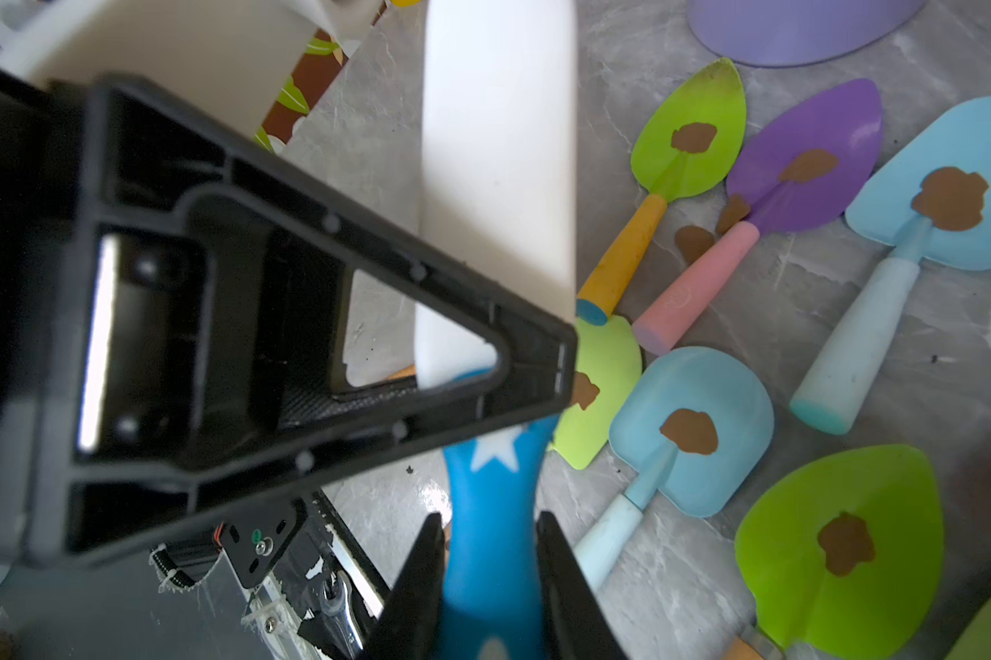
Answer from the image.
Suppose you skip the hand trowel located at (490, 509) except when it is farther from the camera than the pink handle located at (691, 285). Do you skip the hand trowel located at (490, 509)?
Yes.
If the image is given a quarter turn counterclockwise, would the hand trowel located at (490, 509) end up above or below the pink handle located at (691, 285)?
Below.
If you moved straight from the lens to each object at the same pace, which trip, to the hand trowel located at (490, 509) or the pink handle located at (691, 285), would be slower?
The pink handle.
The pink handle located at (691, 285) lands on which side, right or left, if the image is flipped top-to-bottom?
Right.
